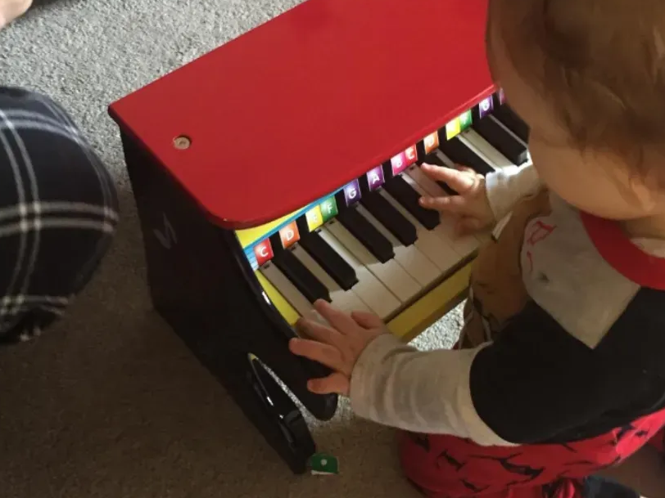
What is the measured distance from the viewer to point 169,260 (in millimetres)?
1055

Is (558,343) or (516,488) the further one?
(516,488)

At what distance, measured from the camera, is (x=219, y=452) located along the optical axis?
1175 millimetres

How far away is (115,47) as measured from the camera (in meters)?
1.56

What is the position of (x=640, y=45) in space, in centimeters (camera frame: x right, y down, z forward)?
(19, -12, 51)

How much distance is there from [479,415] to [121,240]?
0.75 m

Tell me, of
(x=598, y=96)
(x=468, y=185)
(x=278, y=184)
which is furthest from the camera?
(x=468, y=185)

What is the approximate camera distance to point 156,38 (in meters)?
1.57

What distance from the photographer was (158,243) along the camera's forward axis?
1.04 meters

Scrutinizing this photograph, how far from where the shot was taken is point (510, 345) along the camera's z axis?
76cm

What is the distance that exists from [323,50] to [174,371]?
0.56 meters

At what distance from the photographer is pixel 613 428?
2.86 ft

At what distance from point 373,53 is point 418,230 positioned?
0.66 ft

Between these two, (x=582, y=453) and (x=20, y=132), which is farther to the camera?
(x=582, y=453)

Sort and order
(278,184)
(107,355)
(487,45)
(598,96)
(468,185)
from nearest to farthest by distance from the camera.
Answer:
(598,96) < (487,45) < (278,184) < (468,185) < (107,355)

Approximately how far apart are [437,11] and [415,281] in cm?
31

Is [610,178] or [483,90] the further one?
[483,90]

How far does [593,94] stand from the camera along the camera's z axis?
21.3 inches

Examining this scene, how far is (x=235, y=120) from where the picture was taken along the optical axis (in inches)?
33.4

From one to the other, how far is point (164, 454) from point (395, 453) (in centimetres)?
32

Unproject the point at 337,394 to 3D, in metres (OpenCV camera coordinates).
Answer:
(0.01, 0.16, 0.90)

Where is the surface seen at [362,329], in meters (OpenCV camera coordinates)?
(0.03, 0.08, 0.86)

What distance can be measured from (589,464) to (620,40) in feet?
1.92
